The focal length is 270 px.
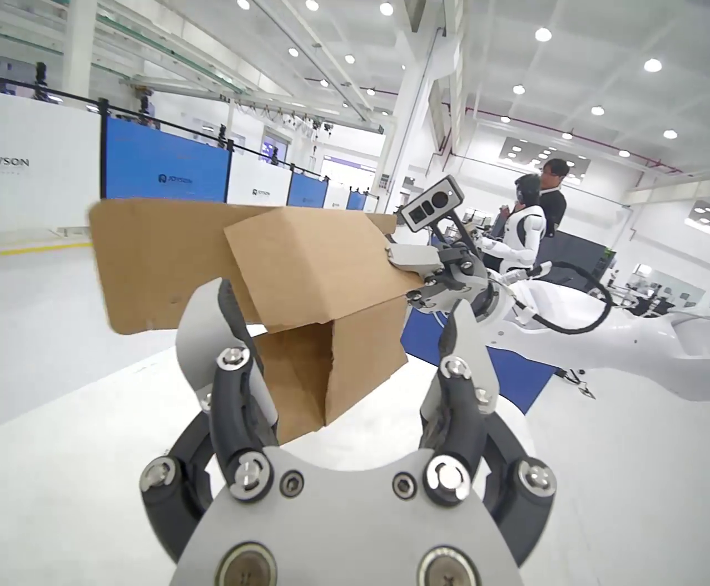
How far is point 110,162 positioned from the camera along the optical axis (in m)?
2.127

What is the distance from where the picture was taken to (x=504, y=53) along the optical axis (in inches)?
165.14

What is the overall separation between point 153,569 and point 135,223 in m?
0.258

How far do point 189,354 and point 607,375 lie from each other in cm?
428.7

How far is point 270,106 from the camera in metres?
6.045

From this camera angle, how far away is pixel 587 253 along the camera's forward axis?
5.100 metres

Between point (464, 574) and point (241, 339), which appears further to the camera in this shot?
point (241, 339)

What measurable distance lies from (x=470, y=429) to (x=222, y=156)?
12.863ft

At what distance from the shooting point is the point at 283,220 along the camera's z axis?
156mm

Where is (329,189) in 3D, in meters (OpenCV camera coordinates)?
(-0.527, -2.135, 5.511)

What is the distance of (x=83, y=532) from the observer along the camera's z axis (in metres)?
0.176

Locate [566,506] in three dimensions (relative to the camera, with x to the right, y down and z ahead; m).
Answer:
(1.063, 1.064, 1.226)

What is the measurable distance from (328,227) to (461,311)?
0.348ft

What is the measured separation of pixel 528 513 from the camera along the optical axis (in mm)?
61

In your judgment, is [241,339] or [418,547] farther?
[241,339]

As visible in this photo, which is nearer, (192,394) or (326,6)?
(192,394)

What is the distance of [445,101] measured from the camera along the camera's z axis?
242.37 inches

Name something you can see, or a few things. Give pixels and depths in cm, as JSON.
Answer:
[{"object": "carton", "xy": [311, 277], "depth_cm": 14.8}]
